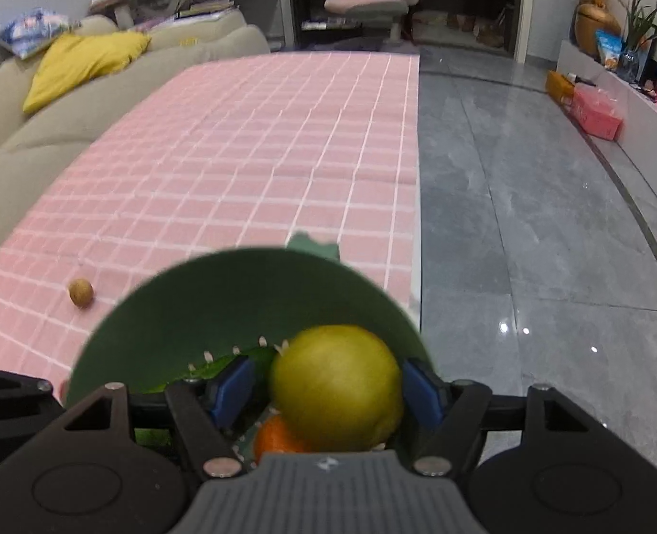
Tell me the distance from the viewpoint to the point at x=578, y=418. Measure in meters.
I'd say 0.066 meters.
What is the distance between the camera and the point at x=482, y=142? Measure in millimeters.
Maybe 1240 millimeters.
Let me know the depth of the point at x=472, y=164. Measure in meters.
Roughly 1.141 meters from the viewpoint.
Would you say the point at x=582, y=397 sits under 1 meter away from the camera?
Yes
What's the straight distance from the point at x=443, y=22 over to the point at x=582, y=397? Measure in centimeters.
378.7 centimeters
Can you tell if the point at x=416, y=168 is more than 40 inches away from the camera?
No
